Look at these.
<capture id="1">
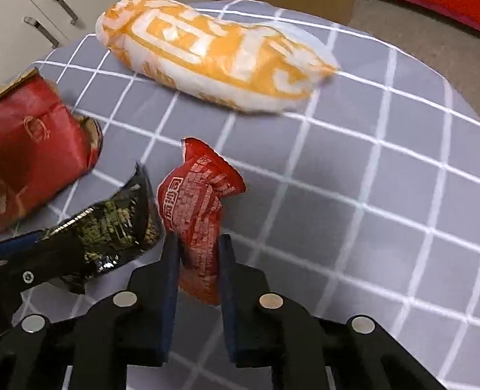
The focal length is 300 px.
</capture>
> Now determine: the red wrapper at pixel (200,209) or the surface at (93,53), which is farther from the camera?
the surface at (93,53)
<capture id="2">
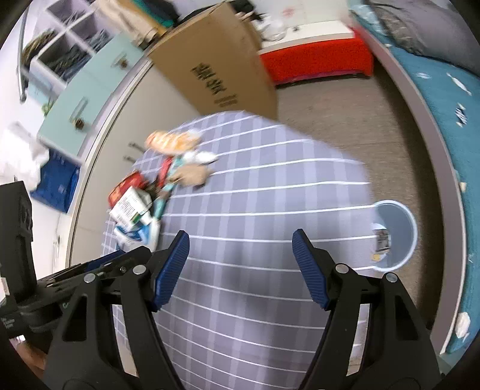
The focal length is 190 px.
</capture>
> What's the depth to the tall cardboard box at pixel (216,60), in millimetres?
about 763 mm
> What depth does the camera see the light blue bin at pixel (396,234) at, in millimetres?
about 550 mm
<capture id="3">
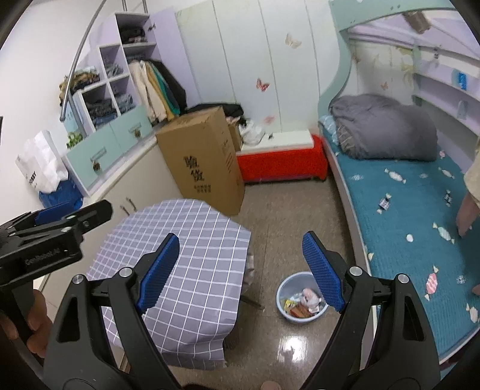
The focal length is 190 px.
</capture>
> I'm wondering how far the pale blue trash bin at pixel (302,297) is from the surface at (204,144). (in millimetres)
about 1100 mm
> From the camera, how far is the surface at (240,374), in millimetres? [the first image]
about 122 mm
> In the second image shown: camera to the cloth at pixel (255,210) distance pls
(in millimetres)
about 232 mm
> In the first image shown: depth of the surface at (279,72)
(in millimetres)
about 128 mm
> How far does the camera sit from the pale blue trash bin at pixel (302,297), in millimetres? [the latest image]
about 822 mm
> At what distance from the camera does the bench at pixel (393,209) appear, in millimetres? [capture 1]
about 129 mm
